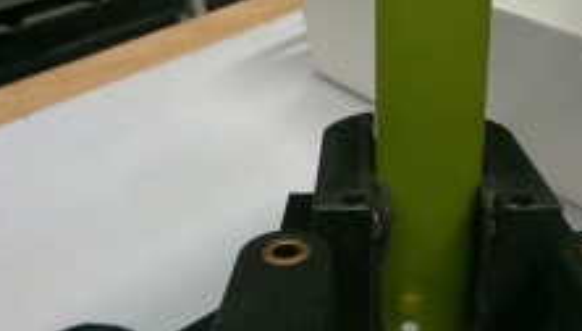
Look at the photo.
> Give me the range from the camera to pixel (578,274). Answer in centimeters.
7 cm
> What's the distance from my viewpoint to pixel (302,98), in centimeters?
38 cm
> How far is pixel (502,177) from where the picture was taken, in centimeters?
8 cm
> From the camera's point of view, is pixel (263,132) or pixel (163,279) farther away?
pixel (263,132)
